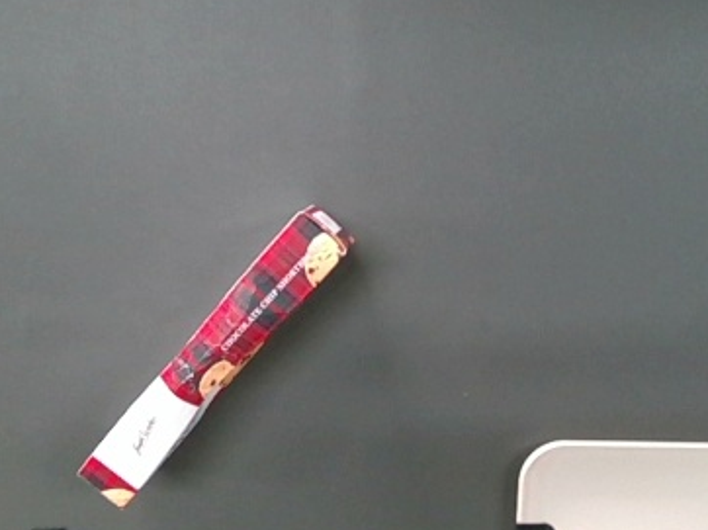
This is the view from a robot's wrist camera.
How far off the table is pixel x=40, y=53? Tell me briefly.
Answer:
Measured up from the table, pixel x=40, y=53 is at 0.0 cm.
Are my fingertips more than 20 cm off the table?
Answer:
yes
